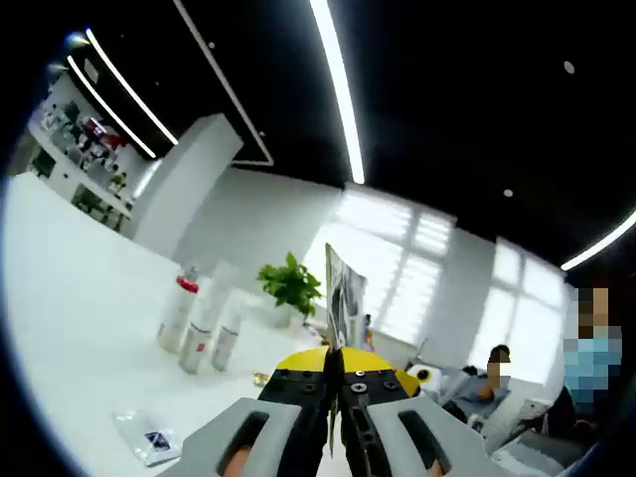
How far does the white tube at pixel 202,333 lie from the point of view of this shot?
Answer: It's 25.0 cm away.
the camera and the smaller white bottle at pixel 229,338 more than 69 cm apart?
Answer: No
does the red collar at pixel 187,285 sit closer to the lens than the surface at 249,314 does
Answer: Yes
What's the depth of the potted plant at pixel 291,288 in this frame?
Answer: 103.7 cm, roughly.
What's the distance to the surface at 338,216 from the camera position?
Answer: Maybe 290.4 cm.
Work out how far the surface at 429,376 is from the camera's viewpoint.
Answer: Maybe 27.2 cm.
